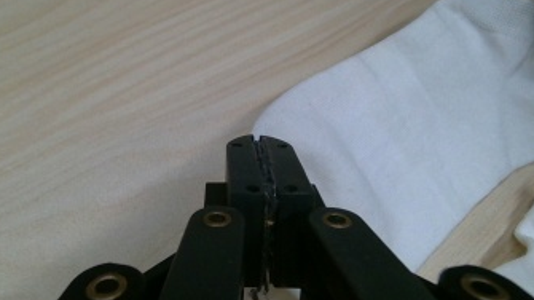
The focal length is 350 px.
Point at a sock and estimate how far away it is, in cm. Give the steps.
Location: (412, 125)
Edge pixels: (378, 45), (490, 190)
Size in pixels = sqrt((490 - 378)^2 + (190 - 45)^2) = 183 px
Physical size ≈ 8.0 cm
Distance from the camera = focal length * physical size / size in pixels = 350 * 8.0 / 183 = 15.3 cm
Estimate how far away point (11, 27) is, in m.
0.154
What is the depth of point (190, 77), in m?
0.156
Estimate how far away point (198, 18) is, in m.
0.173
